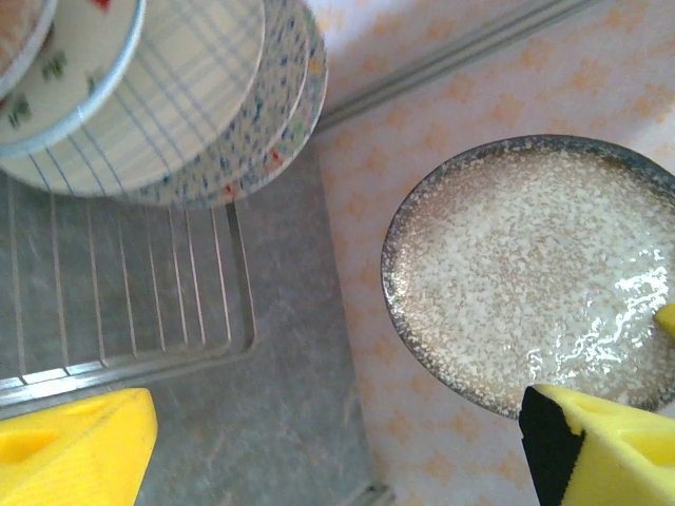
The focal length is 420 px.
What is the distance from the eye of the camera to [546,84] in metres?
0.656

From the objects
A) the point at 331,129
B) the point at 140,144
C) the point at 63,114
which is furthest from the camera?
the point at 331,129

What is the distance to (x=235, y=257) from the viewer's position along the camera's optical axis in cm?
56.1

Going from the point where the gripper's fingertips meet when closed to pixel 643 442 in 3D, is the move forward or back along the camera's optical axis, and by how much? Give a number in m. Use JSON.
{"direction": "back", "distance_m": 0.023}

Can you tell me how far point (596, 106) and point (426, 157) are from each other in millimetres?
269

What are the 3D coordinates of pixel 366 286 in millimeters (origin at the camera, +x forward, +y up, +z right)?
(810, -63, 67)

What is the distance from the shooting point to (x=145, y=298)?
435 mm

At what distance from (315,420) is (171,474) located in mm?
249

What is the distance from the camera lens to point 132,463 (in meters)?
0.086

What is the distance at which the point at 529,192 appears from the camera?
0.395 metres

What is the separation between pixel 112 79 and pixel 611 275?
1.347ft

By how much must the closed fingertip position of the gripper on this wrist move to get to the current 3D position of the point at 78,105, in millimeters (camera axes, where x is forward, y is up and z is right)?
(170, 130, -164)

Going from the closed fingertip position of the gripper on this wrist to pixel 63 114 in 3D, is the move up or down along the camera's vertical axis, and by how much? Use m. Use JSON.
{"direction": "up", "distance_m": 0.126}

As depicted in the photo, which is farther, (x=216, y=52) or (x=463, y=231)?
(x=463, y=231)

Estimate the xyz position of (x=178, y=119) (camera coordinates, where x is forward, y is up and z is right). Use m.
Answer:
(0.309, 0.101, -0.115)

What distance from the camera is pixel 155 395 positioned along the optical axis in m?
0.419

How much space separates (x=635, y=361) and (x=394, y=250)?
0.212 meters

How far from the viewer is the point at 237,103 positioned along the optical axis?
0.995 ft

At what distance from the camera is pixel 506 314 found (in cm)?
36.3

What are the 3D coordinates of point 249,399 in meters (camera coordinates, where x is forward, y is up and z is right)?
(0.522, -0.183, -0.105)

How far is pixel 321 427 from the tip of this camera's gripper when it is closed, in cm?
57.9

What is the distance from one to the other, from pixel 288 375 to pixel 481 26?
0.639 m

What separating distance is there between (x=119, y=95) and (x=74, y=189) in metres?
0.081

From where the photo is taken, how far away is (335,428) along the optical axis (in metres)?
0.656

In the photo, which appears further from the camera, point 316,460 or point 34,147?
point 316,460

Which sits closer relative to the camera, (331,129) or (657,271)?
(657,271)

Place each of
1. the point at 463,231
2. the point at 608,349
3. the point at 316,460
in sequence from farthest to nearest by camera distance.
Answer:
1. the point at 316,460
2. the point at 463,231
3. the point at 608,349
